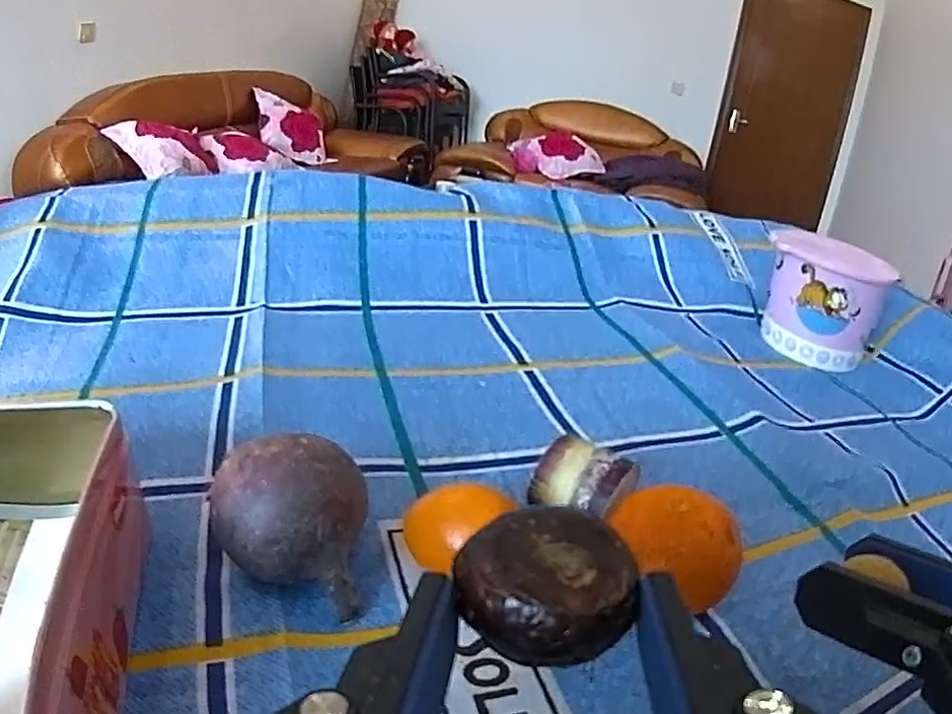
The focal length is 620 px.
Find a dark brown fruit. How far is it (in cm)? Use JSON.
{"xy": [546, 597], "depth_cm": 11.2}
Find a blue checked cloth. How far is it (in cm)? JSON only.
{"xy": [463, 339], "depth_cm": 35.1}
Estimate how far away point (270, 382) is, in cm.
26.9
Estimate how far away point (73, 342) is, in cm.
27.0
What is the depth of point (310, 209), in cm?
37.8
